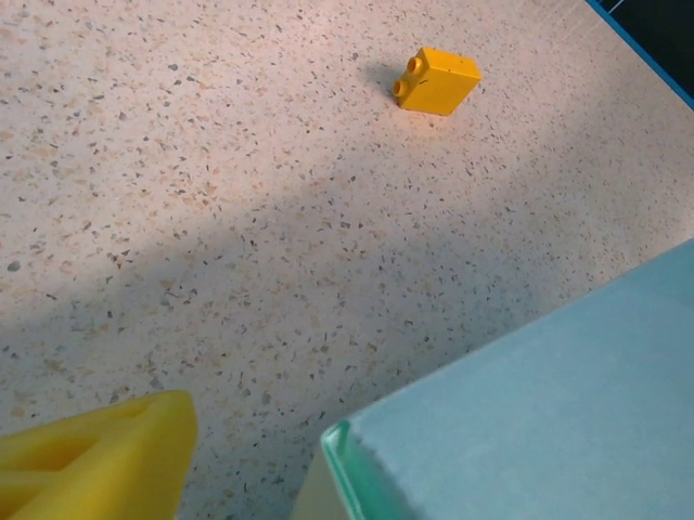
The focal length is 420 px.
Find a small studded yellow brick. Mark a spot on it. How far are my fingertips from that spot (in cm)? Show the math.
Where the fingertips would meet: at (352, 414), depth ≈ 9.3 cm
Small studded yellow brick: at (436, 81), depth ≈ 23.3 cm
Ahead = object depth - fingertip depth = 23.3 - 9.3 = 14.0 cm
Right of the fingertips ≈ 4.8 cm
Down from the fingertips ≈ -13.3 cm
Distance = √(ahead² + right² + down²) = √(14.0² + 4.8² + (-13.3)²) = 19.9 cm
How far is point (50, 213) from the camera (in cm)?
14.1
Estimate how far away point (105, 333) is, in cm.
13.3
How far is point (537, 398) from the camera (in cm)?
6.1
